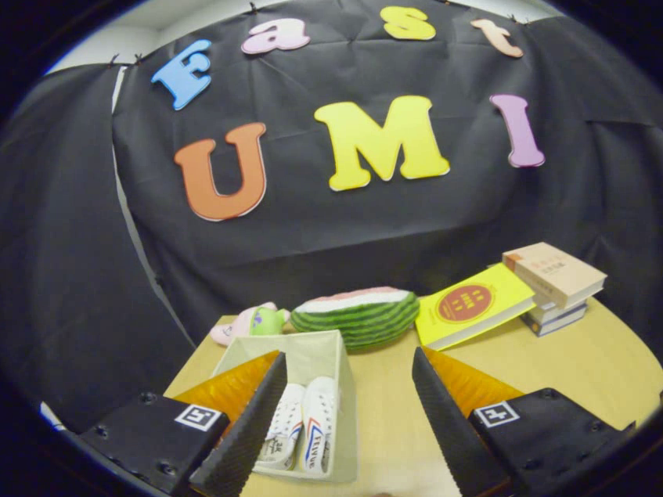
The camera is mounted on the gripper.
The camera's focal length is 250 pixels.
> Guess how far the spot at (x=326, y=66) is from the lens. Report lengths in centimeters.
The spot at (x=326, y=66) appears at a camera distance of 59.4 cm.
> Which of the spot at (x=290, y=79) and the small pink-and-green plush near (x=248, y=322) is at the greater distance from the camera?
Between the spot at (x=290, y=79) and the small pink-and-green plush near (x=248, y=322), the one lying at greater depth is the spot at (x=290, y=79).
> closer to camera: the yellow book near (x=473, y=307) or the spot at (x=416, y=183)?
Of the yellow book near (x=473, y=307) and the spot at (x=416, y=183), the camera is closer to the yellow book near (x=473, y=307).
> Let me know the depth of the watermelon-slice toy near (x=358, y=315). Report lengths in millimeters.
Along the camera's viewing axis, the watermelon-slice toy near (x=358, y=315) is 475 mm out.
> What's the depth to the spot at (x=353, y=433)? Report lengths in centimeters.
The distance from the camera to the spot at (x=353, y=433) is 27.5 cm.
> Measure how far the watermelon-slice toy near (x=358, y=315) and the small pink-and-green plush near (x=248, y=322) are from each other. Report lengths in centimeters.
The direct distance between the watermelon-slice toy near (x=358, y=315) and the small pink-and-green plush near (x=248, y=322) works out to 25.1 cm.
